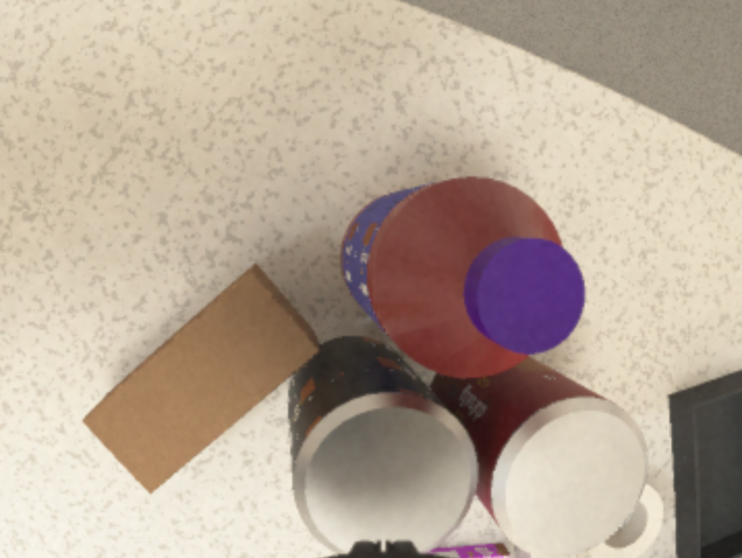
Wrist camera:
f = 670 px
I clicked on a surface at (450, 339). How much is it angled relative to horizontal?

59 deg

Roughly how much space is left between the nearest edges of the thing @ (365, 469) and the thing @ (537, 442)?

0.6 cm

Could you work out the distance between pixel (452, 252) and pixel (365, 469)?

8.3 cm

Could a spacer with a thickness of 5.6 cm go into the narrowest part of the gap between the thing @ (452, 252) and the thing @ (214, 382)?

nope

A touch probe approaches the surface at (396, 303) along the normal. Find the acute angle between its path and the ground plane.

31 deg

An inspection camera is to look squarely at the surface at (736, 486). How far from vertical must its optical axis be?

0 deg

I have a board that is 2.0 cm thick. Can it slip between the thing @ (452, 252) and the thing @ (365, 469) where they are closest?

nope

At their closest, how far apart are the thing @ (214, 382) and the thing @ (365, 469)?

0.5 cm

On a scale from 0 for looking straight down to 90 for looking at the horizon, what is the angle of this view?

9 deg

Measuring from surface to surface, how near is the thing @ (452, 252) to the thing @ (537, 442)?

2.2 cm

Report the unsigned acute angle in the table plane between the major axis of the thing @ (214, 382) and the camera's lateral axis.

40 deg

